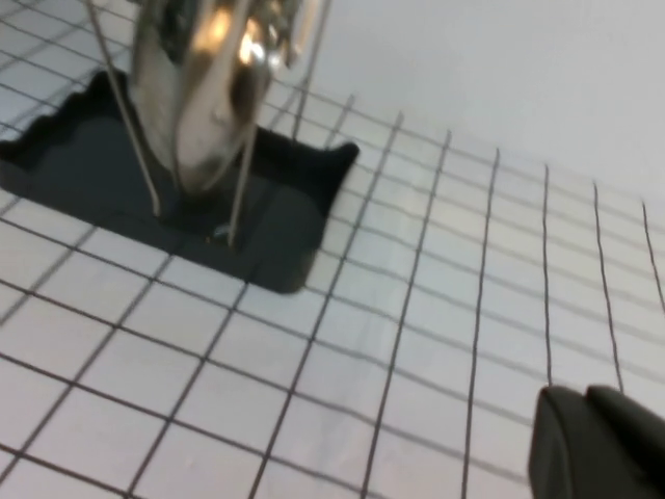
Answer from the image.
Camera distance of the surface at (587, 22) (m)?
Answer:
0.510 m
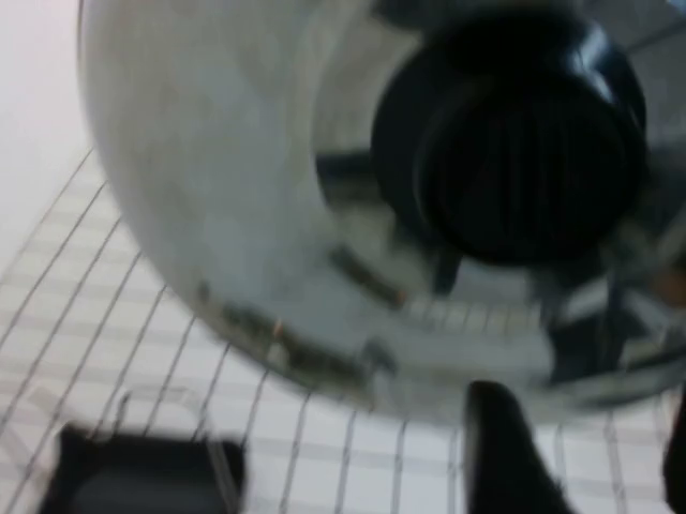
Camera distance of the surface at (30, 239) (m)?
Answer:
0.703 m
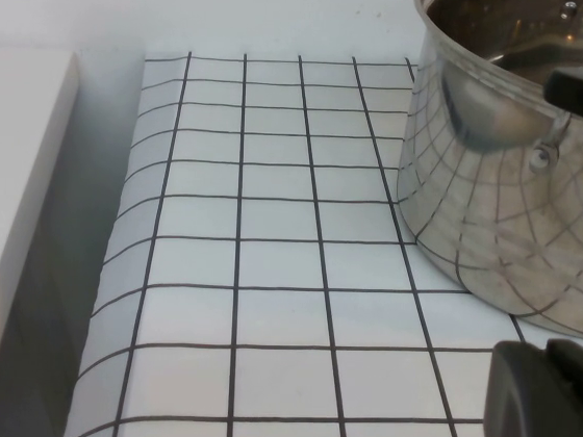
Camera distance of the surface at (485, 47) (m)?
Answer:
0.422 m
